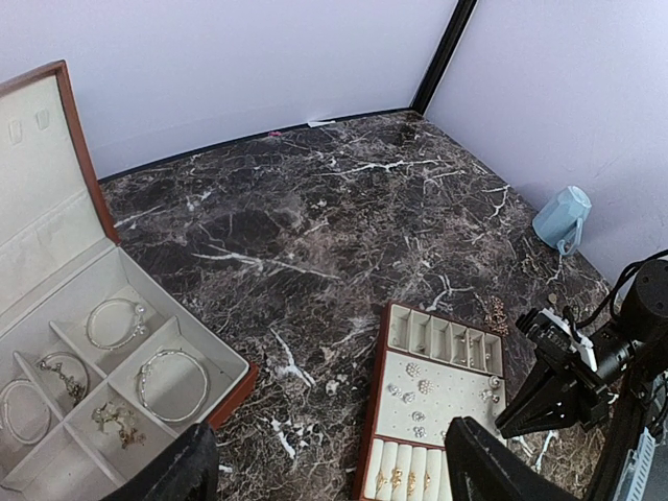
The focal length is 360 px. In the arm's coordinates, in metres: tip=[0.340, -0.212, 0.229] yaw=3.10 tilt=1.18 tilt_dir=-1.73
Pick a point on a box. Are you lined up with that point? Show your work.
Box: at (64, 263)
Spot straight below the gripper: (260, 490)
Offset right in the picture ≈ -0.203 m
Offset up in the picture ≈ 0.147 m
Picture right, in the arm's axes = (cos(yaw), sin(yaw)) = (cos(3.10), sin(3.10)) = (-0.999, 0.042)
Picture up, in the arm's axes = (-sin(yaw), cos(yaw)) = (-0.042, -0.999)
Move = offset right * picture right + offset up * picture up = -0.203 * (-0.999, 0.042) + 0.147 * (-0.042, -0.999) = (0.197, -0.155) m
New position = tip + move = (0.340, -0.212) + (0.197, -0.155) = (0.537, -0.367) m
Distance to move = sqrt(0.197^2 + (-0.155)^2) = 0.251 m
Lined up (within 0.02 m)? 0.251 >= 0.02, so no
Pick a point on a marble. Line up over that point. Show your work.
Marble: at (286, 235)
Spot straight below the gripper: (260, 490)
Offset right in the picture ≈ 0.004 m
Offset up in the picture ≈ 0.288 m
Picture right, in the arm's axes = (cos(yaw), sin(yaw)) = (cos(3.10), sin(3.10)) = (-0.999, 0.042)
Picture up, in the arm's axes = (-sin(yaw), cos(yaw)) = (-0.042, -0.999)
Move = offset right * picture right + offset up * picture up = 0.004 * (-0.999, 0.042) + 0.288 * (-0.042, -0.999) = (-0.016, -0.288) m
New position = tip + move = (0.340, -0.212) + (-0.016, -0.288) = (0.324, -0.500) m
Distance to move = sqrt((-0.016)^2 + (-0.288)^2) = 0.288 m
Lined up already (within 0.02 m)? 0.288 >= 0.02, so no
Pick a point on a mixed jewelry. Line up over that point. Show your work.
Mixed jewelry: at (138, 328)
Spot straight below the gripper: (260, 490)
Offset right in the picture ≈ -0.130 m
Offset up in the picture ≈ 0.129 m
Picture right, in the arm's axes = (cos(yaw), sin(yaw)) = (cos(3.10), sin(3.10)) = (-0.999, 0.042)
Picture up, in the arm's axes = (-sin(yaw), cos(yaw)) = (-0.042, -0.999)
Move = offset right * picture right + offset up * picture up = -0.130 * (-0.999, 0.042) + 0.129 * (-0.042, -0.999) = (0.124, -0.134) m
New position = tip + move = (0.340, -0.212) + (0.124, -0.134) = (0.464, -0.346) m
Distance to move = sqrt(0.124^2 + (-0.134)^2) = 0.183 m
Lined up already (within 0.02 m)? 0.183 >= 0.02, so no
